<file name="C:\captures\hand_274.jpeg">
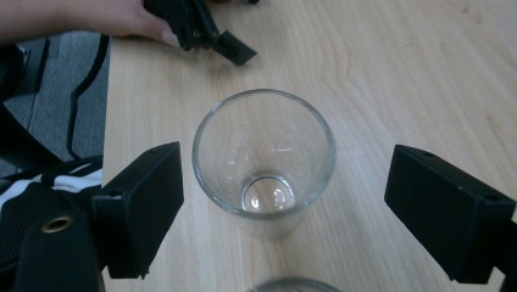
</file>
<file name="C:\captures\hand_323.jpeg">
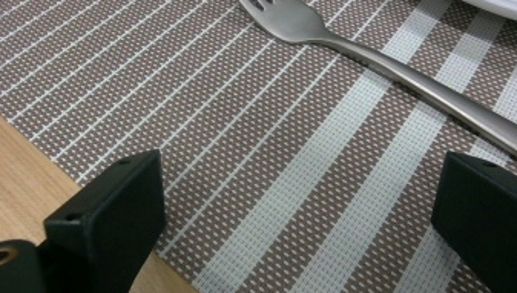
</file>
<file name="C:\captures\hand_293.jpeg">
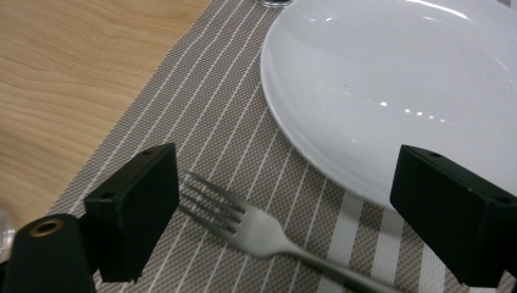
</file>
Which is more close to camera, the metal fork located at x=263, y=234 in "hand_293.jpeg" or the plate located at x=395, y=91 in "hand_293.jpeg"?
The metal fork
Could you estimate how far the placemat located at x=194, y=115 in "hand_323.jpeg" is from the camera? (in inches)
4.7 in
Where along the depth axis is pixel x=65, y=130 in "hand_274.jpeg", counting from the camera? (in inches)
39.8 in
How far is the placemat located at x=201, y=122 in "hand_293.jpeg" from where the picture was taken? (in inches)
6.9 in
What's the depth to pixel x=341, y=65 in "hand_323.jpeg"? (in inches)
5.1 in
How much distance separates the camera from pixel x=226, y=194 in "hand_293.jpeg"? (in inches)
5.9 in
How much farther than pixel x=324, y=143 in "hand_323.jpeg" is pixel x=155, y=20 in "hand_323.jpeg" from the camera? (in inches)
1.2 in
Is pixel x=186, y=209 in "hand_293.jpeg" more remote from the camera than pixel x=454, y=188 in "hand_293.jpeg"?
Yes
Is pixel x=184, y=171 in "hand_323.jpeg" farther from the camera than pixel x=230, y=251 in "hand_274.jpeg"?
No
